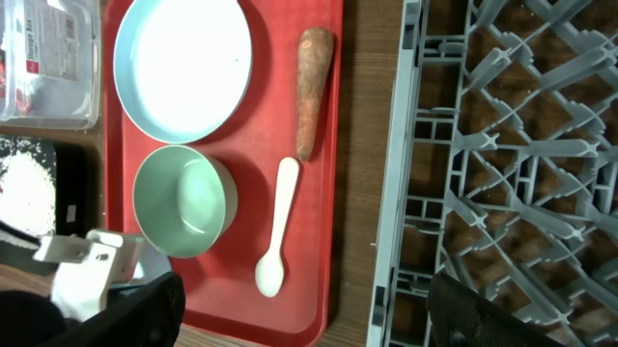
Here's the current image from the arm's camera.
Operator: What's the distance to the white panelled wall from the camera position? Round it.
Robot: Not found.
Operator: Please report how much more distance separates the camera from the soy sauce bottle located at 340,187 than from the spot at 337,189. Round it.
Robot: Not in this picture.
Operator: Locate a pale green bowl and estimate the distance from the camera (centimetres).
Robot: 184,204, 38 cm
